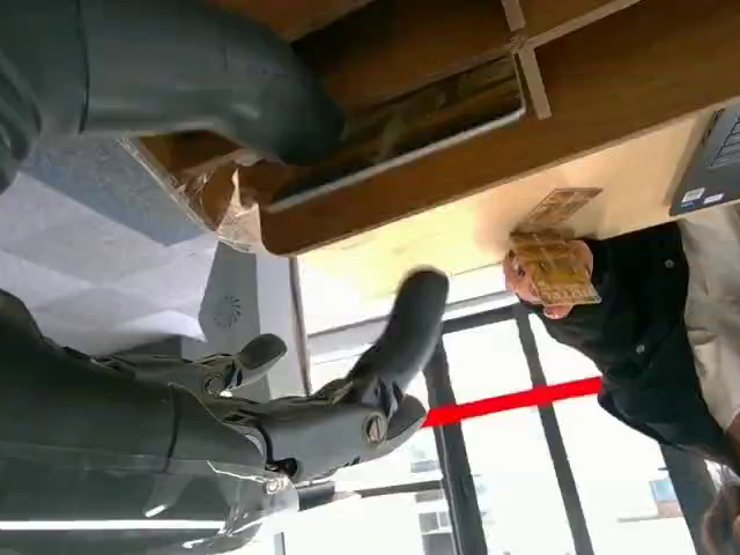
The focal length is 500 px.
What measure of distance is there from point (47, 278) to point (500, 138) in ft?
7.765

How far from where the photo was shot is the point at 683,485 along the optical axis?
105.97 inches

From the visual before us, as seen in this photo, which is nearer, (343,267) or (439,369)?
(343,267)

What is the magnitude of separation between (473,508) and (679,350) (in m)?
2.697

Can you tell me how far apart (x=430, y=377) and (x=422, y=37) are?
350.1cm

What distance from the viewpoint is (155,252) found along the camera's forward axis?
200.0 centimetres

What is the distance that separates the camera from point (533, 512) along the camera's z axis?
9.713ft

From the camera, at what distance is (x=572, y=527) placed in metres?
2.874

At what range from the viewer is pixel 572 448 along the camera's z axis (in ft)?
9.865

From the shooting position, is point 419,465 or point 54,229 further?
point 419,465

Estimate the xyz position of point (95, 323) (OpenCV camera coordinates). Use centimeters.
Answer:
(-148.7, 24.7, 259.7)

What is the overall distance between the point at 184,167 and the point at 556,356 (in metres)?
3.451

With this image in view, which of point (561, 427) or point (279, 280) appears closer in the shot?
point (279, 280)

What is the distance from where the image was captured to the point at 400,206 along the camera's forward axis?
0.493 feet

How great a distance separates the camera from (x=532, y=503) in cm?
298.1

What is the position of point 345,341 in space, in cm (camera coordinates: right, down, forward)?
(-18.3, 45.5, 355.0)

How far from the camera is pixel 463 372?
3.509 metres

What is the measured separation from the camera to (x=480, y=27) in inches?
4.85

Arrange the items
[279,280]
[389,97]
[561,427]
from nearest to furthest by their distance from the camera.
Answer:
1. [389,97]
2. [279,280]
3. [561,427]

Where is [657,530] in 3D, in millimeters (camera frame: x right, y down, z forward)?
(1522, 1345, 2740)

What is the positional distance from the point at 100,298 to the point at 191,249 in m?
0.684

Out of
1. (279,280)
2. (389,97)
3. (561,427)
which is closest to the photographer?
(389,97)

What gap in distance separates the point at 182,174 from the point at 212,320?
125.5cm
